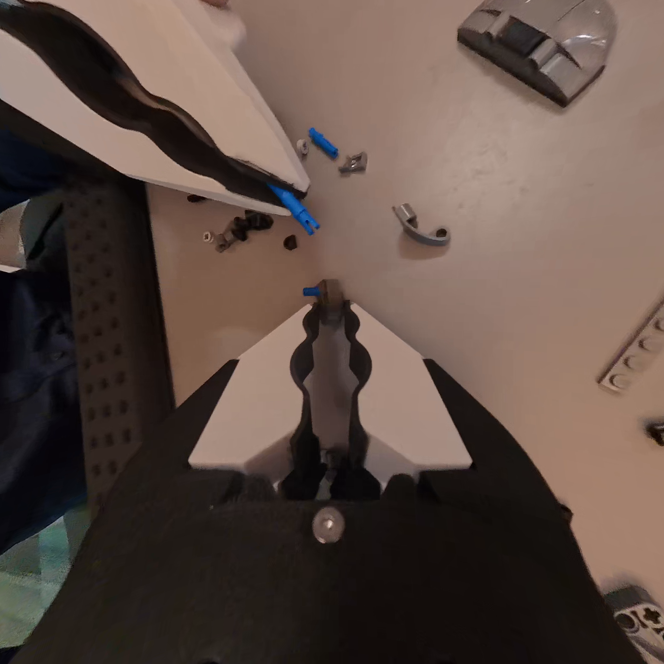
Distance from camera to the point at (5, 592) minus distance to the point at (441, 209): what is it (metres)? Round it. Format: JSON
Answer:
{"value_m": 1.72}
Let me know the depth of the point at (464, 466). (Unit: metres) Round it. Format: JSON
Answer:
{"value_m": 0.06}
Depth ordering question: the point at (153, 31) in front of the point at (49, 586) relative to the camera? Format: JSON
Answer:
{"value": true}
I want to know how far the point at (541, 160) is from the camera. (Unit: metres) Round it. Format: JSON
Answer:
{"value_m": 0.12}
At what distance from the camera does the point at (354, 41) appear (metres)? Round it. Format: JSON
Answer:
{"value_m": 0.16}
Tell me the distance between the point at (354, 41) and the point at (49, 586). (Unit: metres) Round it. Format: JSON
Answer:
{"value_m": 2.82}
